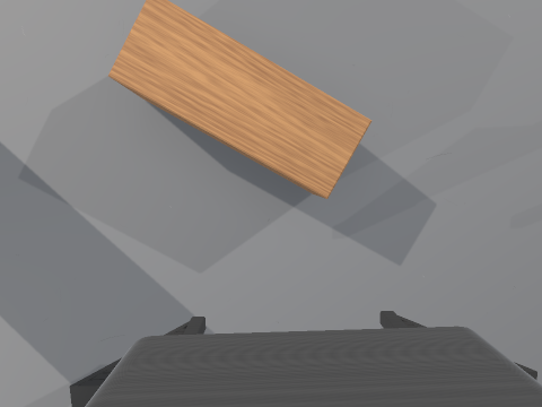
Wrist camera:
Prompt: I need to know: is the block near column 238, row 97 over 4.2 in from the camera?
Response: Yes.

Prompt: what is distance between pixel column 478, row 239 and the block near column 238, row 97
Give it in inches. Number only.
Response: 6.9

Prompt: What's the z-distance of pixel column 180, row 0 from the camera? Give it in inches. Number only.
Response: 7.2

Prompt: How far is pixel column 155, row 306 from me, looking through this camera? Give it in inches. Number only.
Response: 7.8

